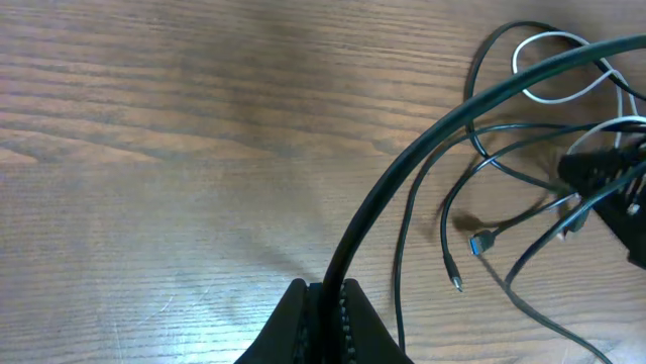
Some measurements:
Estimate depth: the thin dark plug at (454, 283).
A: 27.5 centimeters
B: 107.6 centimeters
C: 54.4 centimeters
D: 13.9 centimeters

A

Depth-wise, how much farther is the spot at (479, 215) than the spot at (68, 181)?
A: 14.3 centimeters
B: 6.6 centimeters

B

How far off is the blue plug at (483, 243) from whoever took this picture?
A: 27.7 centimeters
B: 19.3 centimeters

A

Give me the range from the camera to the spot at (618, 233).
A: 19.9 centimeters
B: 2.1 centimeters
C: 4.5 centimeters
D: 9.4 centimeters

A

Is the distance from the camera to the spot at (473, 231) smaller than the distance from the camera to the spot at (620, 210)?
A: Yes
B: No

B

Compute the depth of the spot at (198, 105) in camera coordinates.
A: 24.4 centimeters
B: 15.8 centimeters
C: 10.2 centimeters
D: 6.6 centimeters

A

